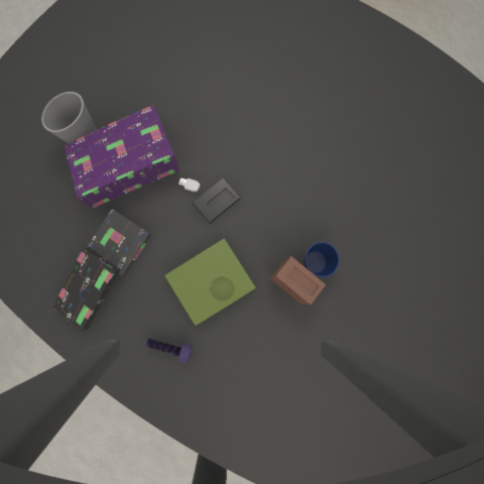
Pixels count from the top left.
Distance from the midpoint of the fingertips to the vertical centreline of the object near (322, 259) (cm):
17.0 cm
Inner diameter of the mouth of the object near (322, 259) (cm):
5.2 cm
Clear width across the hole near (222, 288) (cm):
3.8 cm
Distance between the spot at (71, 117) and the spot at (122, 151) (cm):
16.4 cm
